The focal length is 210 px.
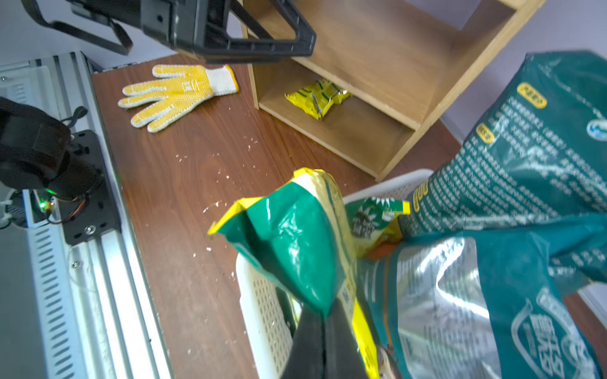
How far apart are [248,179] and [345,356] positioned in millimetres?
399

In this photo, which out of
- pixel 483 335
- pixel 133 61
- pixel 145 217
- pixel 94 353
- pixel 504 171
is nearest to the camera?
pixel 483 335

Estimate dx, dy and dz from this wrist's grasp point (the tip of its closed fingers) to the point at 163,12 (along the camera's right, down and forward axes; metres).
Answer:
(-0.090, -0.153, 0.036)

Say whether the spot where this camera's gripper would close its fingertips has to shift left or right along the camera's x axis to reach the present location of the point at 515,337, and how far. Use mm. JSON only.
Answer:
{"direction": "right", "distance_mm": 161}

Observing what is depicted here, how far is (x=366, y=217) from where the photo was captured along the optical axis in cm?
26.3

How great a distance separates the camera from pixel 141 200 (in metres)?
0.387

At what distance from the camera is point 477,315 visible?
18.2cm

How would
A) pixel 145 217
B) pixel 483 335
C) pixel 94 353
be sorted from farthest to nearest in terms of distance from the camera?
pixel 145 217 > pixel 94 353 > pixel 483 335

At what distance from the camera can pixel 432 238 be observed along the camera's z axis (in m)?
0.239

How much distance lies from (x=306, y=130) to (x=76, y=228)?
0.440m

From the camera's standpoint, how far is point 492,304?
17.9cm

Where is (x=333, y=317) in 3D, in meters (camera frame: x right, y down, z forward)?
(0.009, 0.040, 0.072)

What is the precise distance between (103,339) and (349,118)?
0.579 m

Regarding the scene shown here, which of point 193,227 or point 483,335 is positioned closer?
point 483,335

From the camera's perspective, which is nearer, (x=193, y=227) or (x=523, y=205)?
(x=523, y=205)

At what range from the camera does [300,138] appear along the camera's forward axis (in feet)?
1.618

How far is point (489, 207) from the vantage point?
21.4cm

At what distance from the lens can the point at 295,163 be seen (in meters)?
0.466

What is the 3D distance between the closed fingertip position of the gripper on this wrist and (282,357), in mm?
185

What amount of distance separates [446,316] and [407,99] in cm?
26.7

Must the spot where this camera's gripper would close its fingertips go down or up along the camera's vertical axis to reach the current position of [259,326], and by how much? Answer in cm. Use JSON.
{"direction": "down", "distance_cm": 8.2}

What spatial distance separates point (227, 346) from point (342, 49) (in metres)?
0.476

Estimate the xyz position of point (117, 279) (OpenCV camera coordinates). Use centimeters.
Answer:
(-30.1, 13.3, 33.6)

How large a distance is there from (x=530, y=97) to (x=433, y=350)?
0.237 metres

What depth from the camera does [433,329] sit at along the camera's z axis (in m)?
0.196

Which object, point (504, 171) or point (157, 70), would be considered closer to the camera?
point (504, 171)

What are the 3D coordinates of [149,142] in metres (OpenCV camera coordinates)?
(-0.321, -0.089, 0.431)
